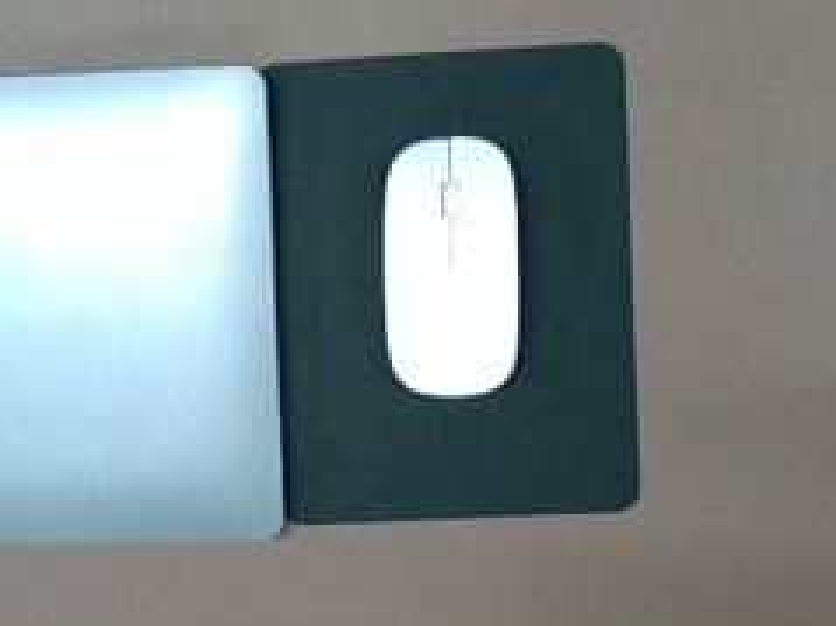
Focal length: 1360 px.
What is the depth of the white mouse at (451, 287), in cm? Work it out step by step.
Actual size ~ 11.4 cm
Opposite edges: (451, 138), (451, 396)
Apparent size = 396 - 138 = 258 px
Distance from the camera = focal length * actual size / apparent size = 1360 * 11.4 / 258 = 60.1 cm
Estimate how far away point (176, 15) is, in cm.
60.1
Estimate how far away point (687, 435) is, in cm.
61.1
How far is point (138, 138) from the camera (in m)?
0.598
